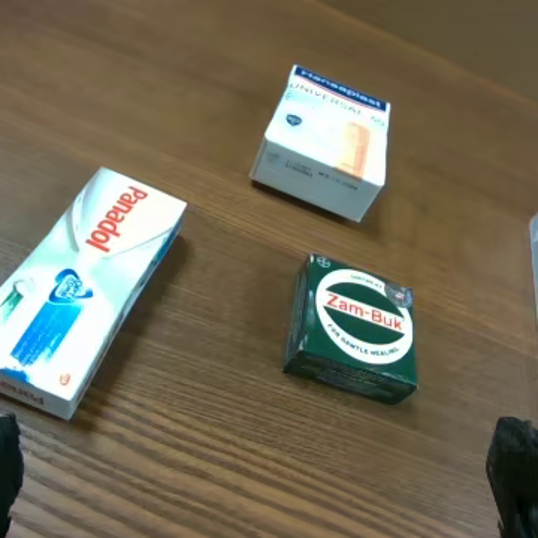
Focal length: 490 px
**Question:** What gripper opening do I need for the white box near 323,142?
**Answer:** 7.8 centimetres

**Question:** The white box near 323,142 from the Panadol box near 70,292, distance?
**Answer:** 17.7 centimetres

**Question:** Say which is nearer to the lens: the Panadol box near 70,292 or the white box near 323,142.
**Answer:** the Panadol box

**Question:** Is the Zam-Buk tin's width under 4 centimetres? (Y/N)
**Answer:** N

